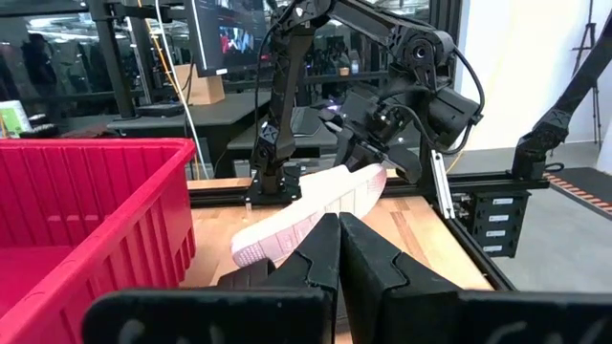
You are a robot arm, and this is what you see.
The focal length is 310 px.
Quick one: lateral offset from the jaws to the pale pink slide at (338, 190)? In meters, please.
right by 0.031 m
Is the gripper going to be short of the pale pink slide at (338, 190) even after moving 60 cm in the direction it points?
nope
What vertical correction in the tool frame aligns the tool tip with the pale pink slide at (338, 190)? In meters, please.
down by 0.113 m
